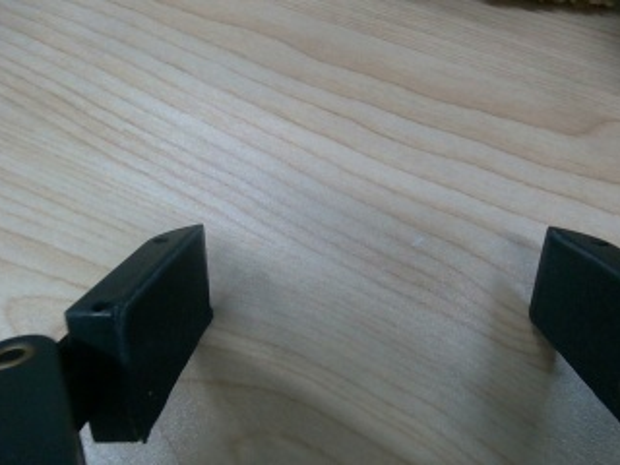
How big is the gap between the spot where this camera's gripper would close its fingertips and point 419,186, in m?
0.03

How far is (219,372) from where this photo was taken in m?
0.10

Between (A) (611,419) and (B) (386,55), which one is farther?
(B) (386,55)

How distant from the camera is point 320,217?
0.386 feet

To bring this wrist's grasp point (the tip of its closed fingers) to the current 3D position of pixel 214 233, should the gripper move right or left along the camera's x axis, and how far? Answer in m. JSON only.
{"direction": "left", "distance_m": 0.040}

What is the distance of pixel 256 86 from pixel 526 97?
88 millimetres

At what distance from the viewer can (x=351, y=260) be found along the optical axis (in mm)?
112

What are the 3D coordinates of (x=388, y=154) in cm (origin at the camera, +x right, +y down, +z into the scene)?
(2.4, -2.4, 12.5)

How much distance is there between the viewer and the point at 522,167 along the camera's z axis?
12.1 cm

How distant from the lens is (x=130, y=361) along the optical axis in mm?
62

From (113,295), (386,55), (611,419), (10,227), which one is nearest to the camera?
(113,295)

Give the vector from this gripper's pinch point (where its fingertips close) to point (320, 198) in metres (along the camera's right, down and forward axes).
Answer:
(-0.011, -0.016, 0.009)

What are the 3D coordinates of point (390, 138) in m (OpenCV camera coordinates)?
(0.025, -0.029, 0.128)

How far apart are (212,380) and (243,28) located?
0.399ft

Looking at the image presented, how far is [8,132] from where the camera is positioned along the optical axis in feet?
0.45

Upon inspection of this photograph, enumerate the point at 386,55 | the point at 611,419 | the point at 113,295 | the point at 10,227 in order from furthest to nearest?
the point at 386,55 → the point at 10,227 → the point at 611,419 → the point at 113,295

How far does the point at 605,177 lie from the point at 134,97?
148mm

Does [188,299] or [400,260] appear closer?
[188,299]

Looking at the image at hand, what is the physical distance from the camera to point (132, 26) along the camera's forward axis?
157 millimetres

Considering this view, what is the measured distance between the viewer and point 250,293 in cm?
11.0

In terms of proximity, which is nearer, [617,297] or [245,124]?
[617,297]

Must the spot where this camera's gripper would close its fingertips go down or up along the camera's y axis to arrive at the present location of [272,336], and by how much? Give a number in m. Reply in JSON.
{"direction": "down", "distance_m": 0.019}

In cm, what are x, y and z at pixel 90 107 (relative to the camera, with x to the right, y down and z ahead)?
(-7.2, -4.1, 14.1)

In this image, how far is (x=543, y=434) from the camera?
90 mm

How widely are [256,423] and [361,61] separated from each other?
0.382ft

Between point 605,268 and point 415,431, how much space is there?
52 mm

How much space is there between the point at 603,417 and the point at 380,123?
96 millimetres
